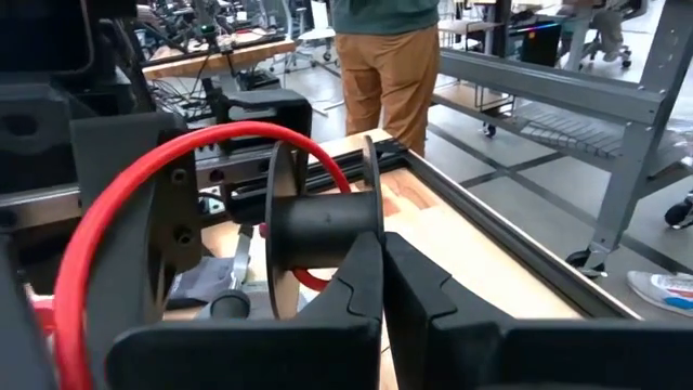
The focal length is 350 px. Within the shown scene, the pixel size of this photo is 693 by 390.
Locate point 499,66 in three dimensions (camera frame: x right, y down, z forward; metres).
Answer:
(0.603, -0.487, 1.355)

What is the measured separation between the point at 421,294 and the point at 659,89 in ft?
3.98

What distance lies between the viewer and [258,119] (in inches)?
5.82

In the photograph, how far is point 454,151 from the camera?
227.3 centimetres

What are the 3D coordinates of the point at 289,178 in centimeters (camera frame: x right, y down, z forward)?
(-2.2, -0.5, 13.8)

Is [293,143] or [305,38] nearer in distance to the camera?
[293,143]

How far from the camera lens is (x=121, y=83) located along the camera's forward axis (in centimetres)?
12.0

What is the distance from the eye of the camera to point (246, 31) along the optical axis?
2.25 meters

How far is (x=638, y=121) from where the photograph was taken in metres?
0.97

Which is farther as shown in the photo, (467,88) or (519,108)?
(467,88)

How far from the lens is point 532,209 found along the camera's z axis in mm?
1666

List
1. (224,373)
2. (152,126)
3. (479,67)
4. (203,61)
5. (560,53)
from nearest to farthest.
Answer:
(224,373)
(152,126)
(479,67)
(203,61)
(560,53)

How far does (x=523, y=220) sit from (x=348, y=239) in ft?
5.62

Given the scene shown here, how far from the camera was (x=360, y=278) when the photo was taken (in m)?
0.07

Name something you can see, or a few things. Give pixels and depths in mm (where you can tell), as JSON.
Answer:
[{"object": "thin red cord", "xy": [128, 182]}, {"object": "black reel", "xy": [325, 228], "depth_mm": 120}]

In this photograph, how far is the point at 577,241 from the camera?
145.5 cm

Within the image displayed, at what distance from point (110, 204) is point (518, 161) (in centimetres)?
226.4

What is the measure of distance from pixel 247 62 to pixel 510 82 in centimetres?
130.7
